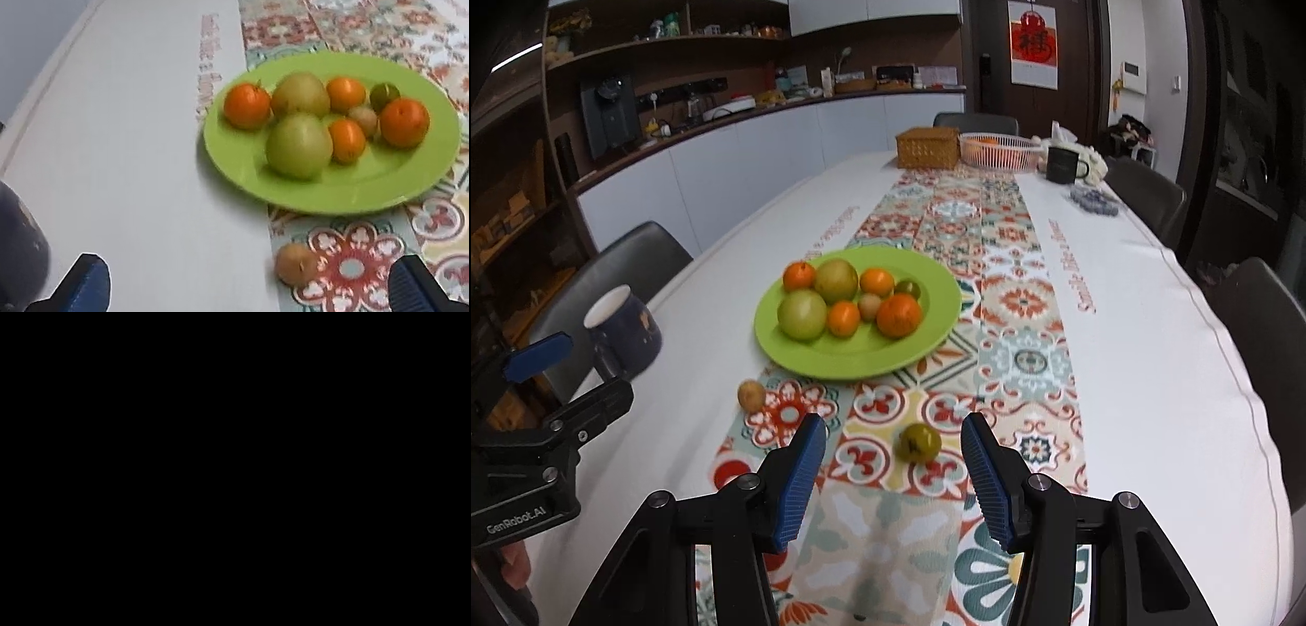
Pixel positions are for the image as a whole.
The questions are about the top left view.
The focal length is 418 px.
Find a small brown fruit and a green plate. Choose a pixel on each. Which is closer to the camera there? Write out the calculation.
Small brown fruit: pixel (297, 264), depth ≈ 24.0 cm
Green plate: pixel (416, 179), depth ≈ 28.4 cm
Comparison: 24.0 < 28.4
Closer: small brown fruit
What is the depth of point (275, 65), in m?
0.42
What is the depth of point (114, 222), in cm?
31.2
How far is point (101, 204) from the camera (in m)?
0.33
